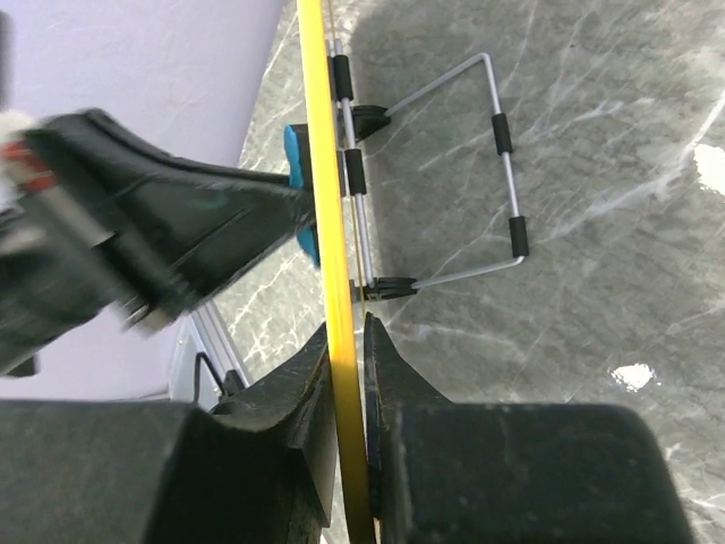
<question>What is the distance between the camera and the bench near (x=611, y=102)?</question>
<answer>About 9.9 inches</answer>
<question>What is the distance between the camera and the surface at (x=432, y=326)?</question>
<answer>About 13.9 inches</answer>
<question>What is the distance between the camera and the surface at (x=87, y=362)?</question>
<answer>About 28.9 inches</answer>
<question>What is the distance between the camera and the surface at (x=163, y=443)?</question>
<answer>About 1.3 inches</answer>
<question>What is the distance between the camera and the surface at (x=344, y=338)?</question>
<answer>About 4.3 inches</answer>
